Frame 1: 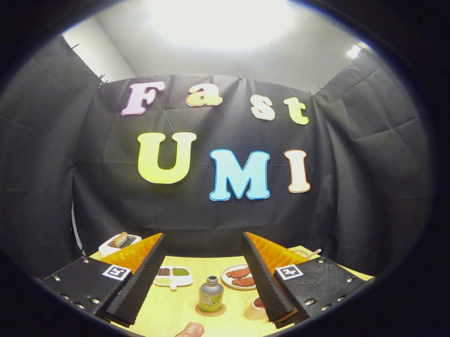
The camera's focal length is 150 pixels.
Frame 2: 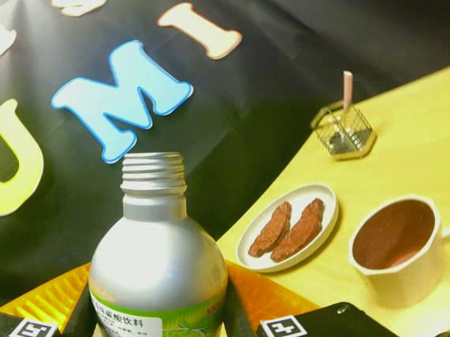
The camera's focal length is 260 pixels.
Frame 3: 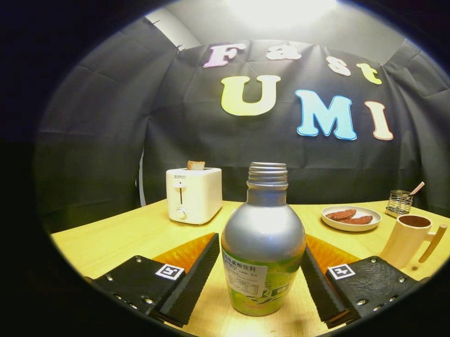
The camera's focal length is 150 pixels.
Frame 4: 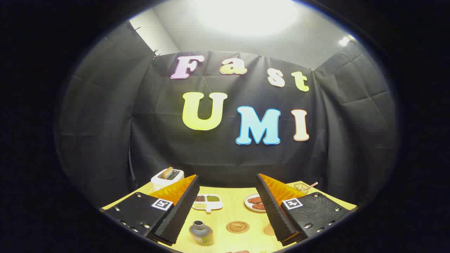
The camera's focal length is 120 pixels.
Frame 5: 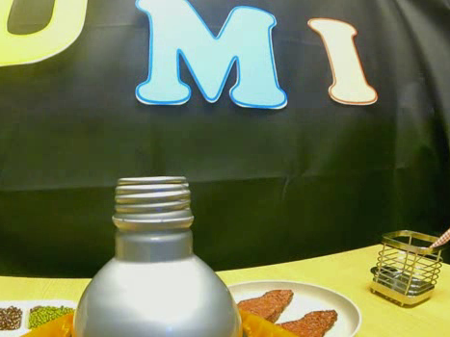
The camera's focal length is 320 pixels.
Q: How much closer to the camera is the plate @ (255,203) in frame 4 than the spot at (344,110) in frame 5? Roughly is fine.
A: 319 mm
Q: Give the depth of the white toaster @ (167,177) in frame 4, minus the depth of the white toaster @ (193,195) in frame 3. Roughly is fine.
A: 105 mm
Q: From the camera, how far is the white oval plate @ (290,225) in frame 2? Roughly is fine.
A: approx. 388 mm
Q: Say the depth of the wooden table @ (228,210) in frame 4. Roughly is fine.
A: approx. 382 mm
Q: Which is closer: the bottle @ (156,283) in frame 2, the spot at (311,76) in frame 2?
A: the bottle @ (156,283) in frame 2
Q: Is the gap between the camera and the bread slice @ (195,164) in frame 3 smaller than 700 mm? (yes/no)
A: yes
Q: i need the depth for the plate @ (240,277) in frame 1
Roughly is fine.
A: approx. 425 mm
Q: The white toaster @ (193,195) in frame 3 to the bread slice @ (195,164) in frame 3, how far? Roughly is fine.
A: approx. 149 mm
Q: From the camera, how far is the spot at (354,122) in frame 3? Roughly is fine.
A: approx. 558 mm
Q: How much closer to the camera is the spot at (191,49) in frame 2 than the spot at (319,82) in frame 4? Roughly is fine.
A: 145 mm
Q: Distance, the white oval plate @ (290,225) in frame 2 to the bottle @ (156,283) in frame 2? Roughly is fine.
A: approx. 334 mm
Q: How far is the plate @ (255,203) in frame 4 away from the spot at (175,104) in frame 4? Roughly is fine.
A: approx. 868 mm
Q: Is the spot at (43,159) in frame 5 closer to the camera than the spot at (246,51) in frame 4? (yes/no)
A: yes
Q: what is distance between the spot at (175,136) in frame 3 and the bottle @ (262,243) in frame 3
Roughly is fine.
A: approx. 813 mm
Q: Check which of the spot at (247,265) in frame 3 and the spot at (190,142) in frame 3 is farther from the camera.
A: the spot at (190,142) in frame 3
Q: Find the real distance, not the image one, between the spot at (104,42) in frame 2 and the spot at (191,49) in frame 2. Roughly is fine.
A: approx. 282 mm
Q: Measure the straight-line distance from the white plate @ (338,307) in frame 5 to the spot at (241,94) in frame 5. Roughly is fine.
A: approx. 488 mm
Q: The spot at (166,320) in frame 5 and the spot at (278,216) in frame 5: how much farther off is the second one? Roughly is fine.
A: approx. 570 mm
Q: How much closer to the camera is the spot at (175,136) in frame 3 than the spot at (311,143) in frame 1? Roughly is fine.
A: 179 mm
